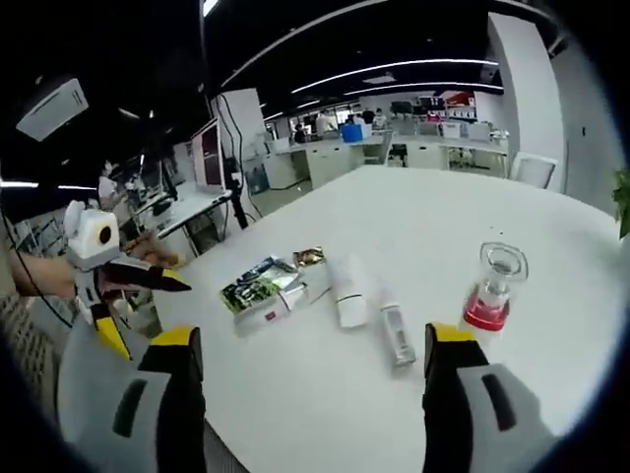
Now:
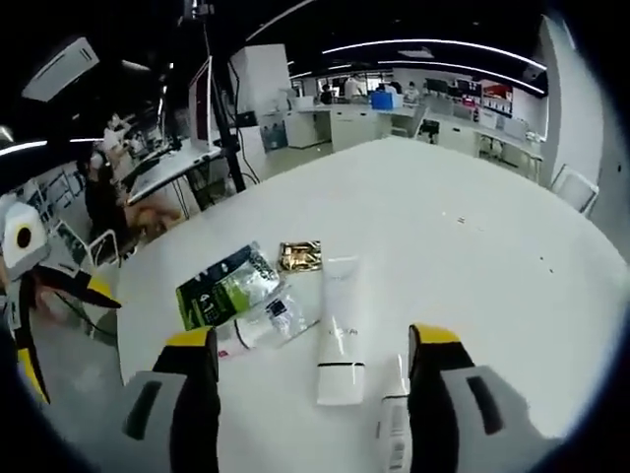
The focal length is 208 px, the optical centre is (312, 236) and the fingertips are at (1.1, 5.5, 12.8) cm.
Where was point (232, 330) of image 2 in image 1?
[278, 300]
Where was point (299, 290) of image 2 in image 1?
[313, 276]
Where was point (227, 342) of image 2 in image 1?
[275, 307]
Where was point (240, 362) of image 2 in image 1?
[284, 322]
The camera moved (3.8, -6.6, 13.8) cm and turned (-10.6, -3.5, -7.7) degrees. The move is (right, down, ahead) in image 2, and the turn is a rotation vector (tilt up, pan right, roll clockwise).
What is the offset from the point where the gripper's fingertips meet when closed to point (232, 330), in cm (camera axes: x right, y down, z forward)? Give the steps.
Match in image 1: (278, 300)
Lens distortion: too large to triangulate
Depth: about 18.4 cm
Right of the camera: about -8.1 cm
Down from the camera: about 9.5 cm
Offset = (right, down, depth) - fingertips = (-8.1, 9.5, 18.4) - (1.1, 5.5, 12.8) = (-9.2, 4.0, 5.6) cm
Between the fingers? no
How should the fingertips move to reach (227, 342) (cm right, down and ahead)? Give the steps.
Match in image 1: (275, 307)
Lens distortion: too large to triangulate
Depth: about 17.7 cm
Right of the camera: about -8.5 cm
Down from the camera: about 10.6 cm
Offset = (right, down, depth) - fingertips = (-8.5, 10.6, 17.7) - (1.1, 5.5, 12.8) = (-9.6, 5.1, 4.9) cm
Between the fingers? no
